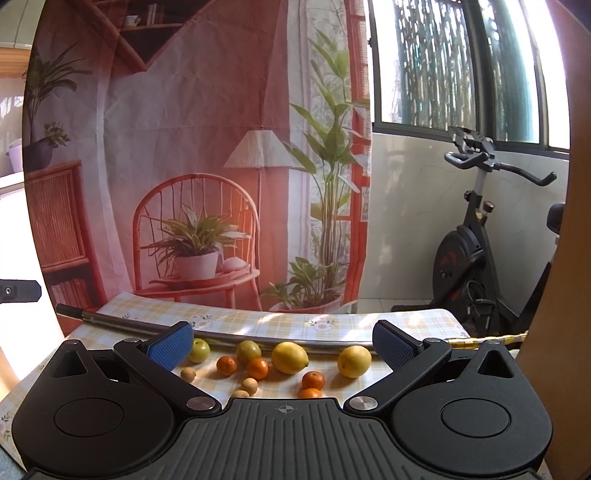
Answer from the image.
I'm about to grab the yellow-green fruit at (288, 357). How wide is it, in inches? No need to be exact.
2 inches
